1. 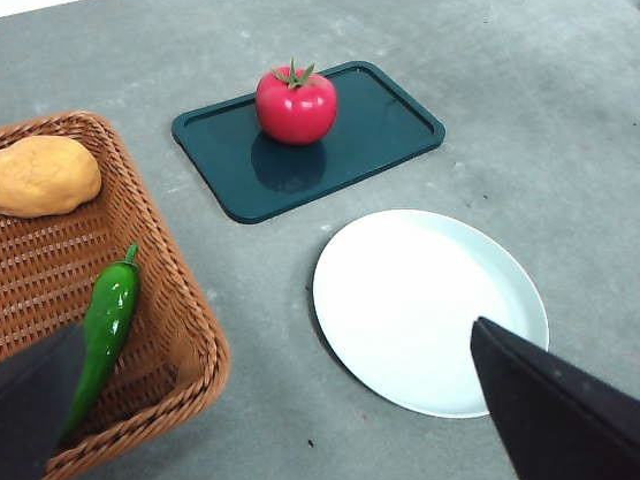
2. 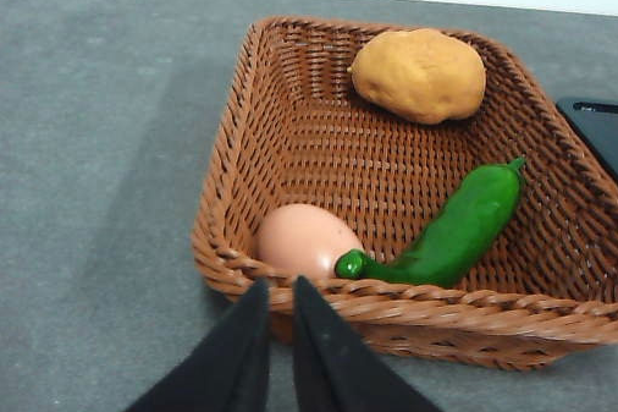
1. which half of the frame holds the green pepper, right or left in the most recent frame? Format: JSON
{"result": "right"}
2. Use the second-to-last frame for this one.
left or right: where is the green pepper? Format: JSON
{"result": "left"}
